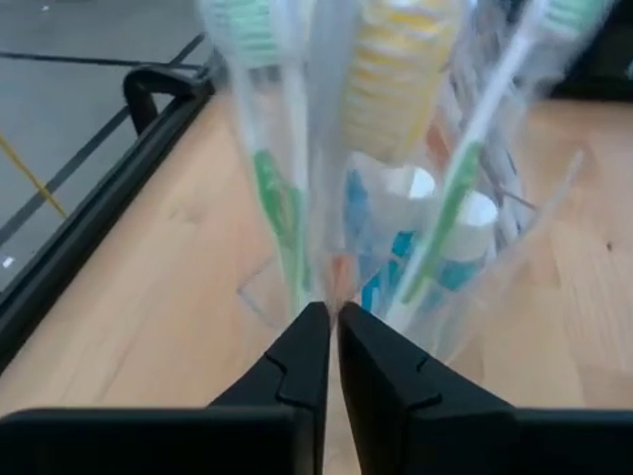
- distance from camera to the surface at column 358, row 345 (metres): 0.084
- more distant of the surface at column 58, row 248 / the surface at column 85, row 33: surface at column 85, row 33
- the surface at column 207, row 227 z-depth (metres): 0.299
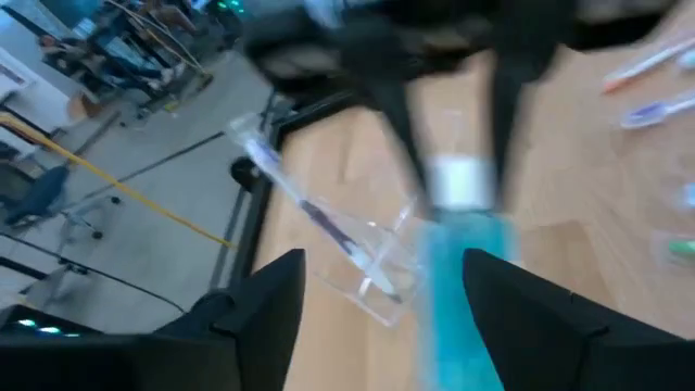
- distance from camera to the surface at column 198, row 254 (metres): 2.060
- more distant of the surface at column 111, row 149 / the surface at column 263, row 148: surface at column 111, row 149
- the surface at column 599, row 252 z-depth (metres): 0.255
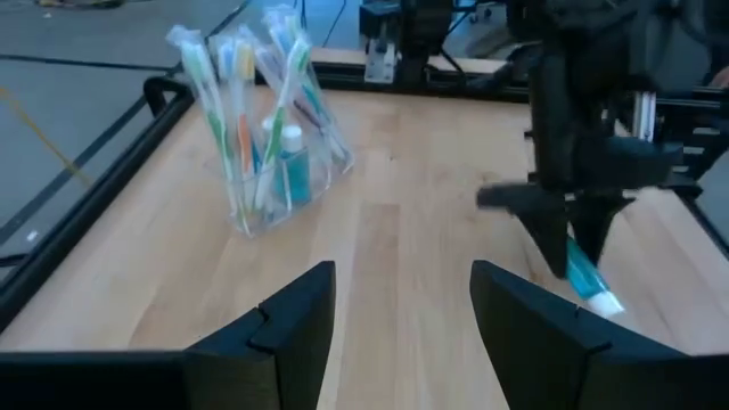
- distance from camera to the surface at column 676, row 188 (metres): 0.493
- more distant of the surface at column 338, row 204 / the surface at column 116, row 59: surface at column 116, row 59
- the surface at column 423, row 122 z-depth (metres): 0.594
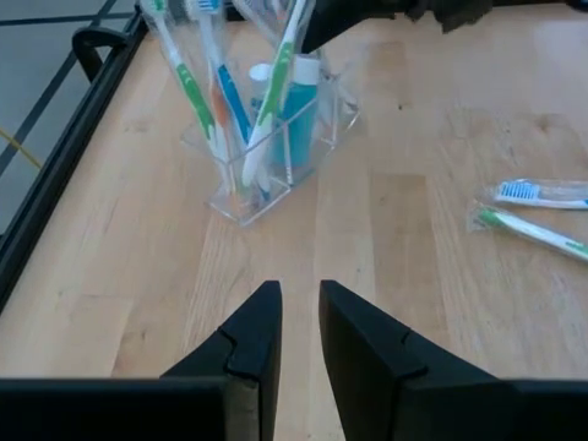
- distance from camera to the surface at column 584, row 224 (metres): 0.325
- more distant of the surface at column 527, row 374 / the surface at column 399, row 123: surface at column 399, row 123
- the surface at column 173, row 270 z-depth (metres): 0.318
